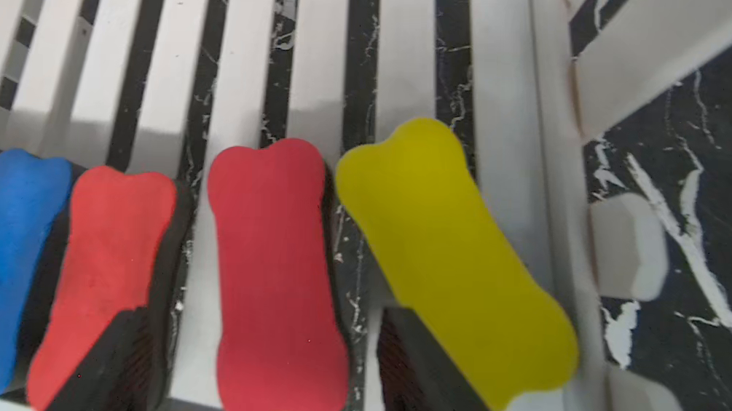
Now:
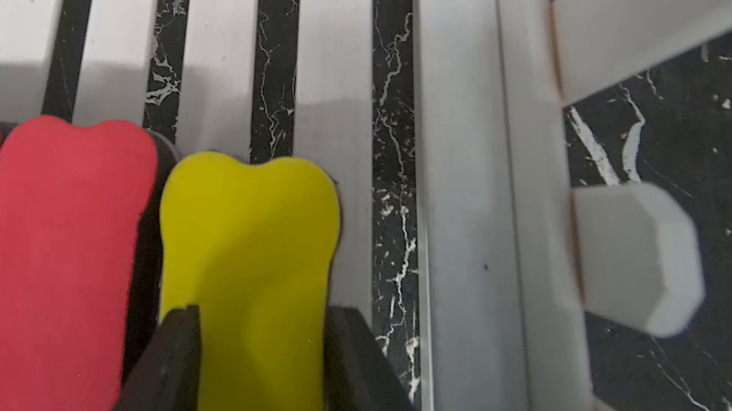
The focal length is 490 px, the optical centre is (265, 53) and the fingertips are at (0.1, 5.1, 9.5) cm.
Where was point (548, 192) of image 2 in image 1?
[571, 206]
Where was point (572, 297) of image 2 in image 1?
[589, 283]
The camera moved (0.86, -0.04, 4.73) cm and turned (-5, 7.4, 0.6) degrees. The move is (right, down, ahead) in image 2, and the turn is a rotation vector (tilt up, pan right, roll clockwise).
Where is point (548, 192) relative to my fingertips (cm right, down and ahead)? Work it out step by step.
Same point in image 1: (571, 206)
Lens distortion: small
With the camera's turn undone = (571, 206) rotated by (5, -7.4, -0.6) degrees = (485, 149)
Shift in x = 485 - 548 = -63 px
Pixels from centre = 485 - 265 = 220 px
Depth = (focal length * move right - pixels from centre * move ahead) / shift = (490 * 0.86 - 220 * 4.73) / (-63) = (421.4 - 1040.6) / (-63) = -619.2 / (-63) = 9.8 cm
Right of the camera ~ 5.7 cm
Down from the camera ~ 2.6 cm
Offset = (right, down, depth) - fingertips = (5.7, 2.6, 9.8) - (0.1, 5.1, 9.5) = (5.6, -2.5, 0.3) cm
Is that point where the fingertips would close? no
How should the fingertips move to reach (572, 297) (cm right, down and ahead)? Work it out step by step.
Same point in image 1: (589, 283)
Lens distortion: small
With the camera's turn undone = (589, 283) rotated by (5, -7.4, -0.6) degrees = (498, 216)
Shift in y = 216 - 297 = -81 px
Pixels from centre = 216 - 53 = 163 px
Depth = (focal length * move down - pixels from centre * move ahead) / shift = (490 * (-0.04) - 163 * 4.73) / (-81) = (-19.6 - 770.99) / (-81) = -790.59 / (-81) = 9.8 cm
Right of the camera ~ 6.1 cm
Down from the camera ~ 4.6 cm
Offset = (right, down, depth) - fingertips = (6.1, 4.6, 9.8) - (0.1, 5.1, 9.5) = (6.0, -0.5, 0.3) cm
Is that point where the fingertips would close? no
